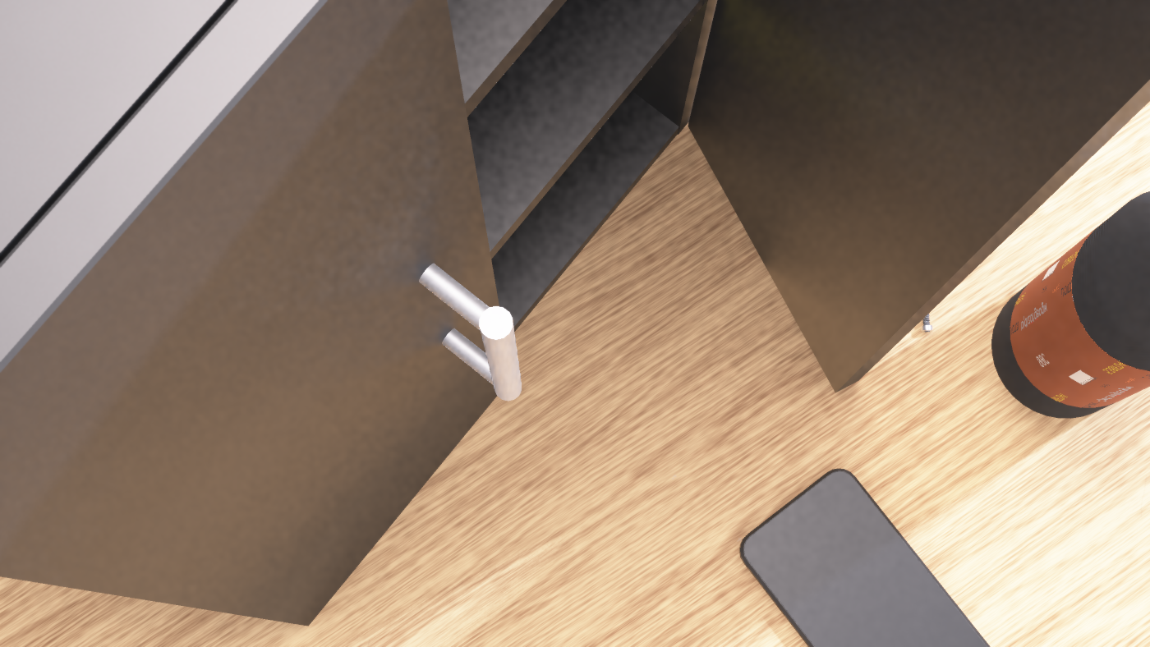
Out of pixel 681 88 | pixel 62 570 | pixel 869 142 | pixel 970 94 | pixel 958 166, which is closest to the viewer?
pixel 62 570

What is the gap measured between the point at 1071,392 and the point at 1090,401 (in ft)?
0.05

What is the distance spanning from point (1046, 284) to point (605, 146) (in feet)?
0.81

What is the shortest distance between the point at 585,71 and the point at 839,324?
19.4 centimetres

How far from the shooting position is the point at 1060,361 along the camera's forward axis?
838 millimetres

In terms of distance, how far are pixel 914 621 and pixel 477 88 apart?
0.47 meters

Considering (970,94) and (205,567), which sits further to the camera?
(205,567)

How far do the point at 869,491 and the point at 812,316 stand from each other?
10.2 centimetres

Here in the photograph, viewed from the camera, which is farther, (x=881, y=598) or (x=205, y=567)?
(x=881, y=598)

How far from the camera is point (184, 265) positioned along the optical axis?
370 mm

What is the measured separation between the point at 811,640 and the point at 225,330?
53.9 cm

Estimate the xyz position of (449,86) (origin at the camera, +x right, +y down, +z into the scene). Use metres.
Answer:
(-0.032, -0.061, 0.451)

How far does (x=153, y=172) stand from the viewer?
1.084 ft

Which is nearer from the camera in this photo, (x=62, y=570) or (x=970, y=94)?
(x=62, y=570)

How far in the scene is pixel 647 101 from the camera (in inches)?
37.21

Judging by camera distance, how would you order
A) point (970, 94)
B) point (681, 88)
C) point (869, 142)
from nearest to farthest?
1. point (970, 94)
2. point (869, 142)
3. point (681, 88)

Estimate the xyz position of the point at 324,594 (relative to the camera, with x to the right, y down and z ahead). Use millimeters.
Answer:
(-125, 135, 873)

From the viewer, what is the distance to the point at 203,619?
906 mm

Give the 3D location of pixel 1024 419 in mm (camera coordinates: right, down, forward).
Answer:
(239, 51, 929)

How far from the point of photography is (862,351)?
833mm

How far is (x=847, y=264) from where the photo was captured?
30.81 inches

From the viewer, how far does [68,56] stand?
335mm

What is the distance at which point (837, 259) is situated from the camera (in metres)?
0.80
